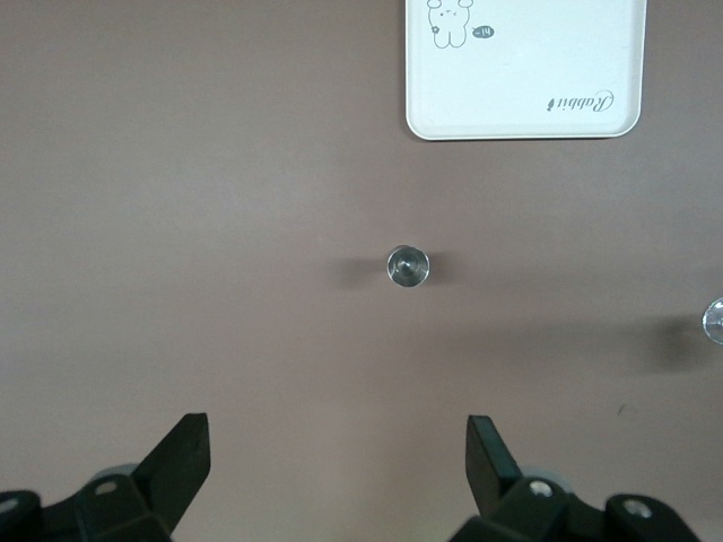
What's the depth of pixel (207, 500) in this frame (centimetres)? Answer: 66.6 centimetres
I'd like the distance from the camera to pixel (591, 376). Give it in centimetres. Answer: 62.5 centimetres
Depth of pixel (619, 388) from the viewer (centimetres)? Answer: 62.6 centimetres
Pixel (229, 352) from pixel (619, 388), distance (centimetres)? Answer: 56.7 centimetres
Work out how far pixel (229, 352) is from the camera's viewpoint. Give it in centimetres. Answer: 63.9 centimetres
